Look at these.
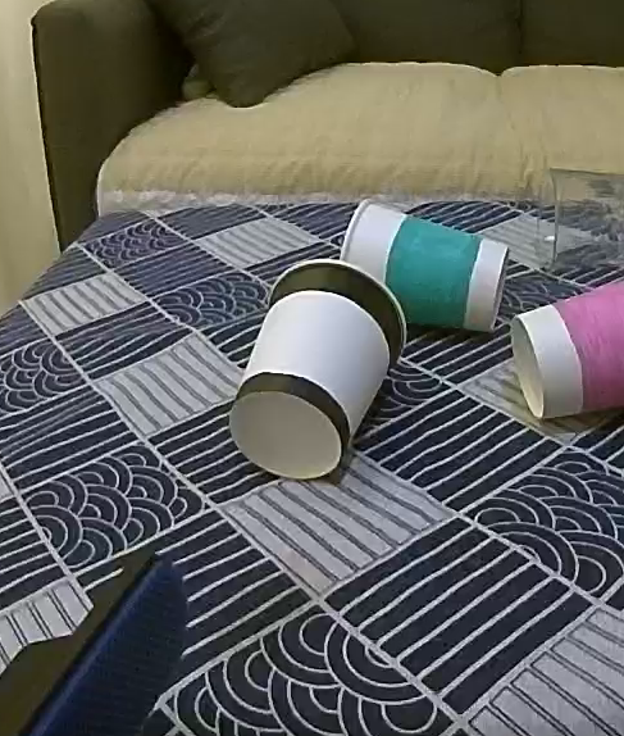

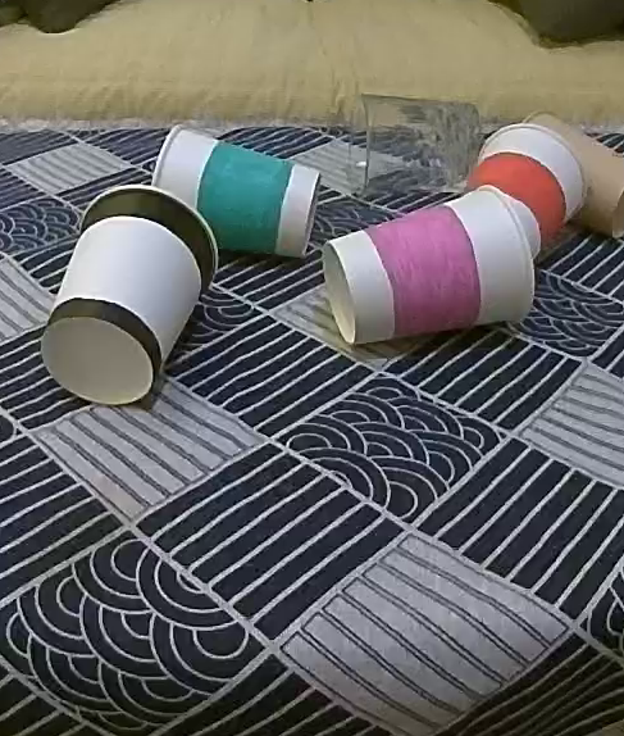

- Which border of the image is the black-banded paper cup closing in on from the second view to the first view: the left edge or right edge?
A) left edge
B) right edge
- B
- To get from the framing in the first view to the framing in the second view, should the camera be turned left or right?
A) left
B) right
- B
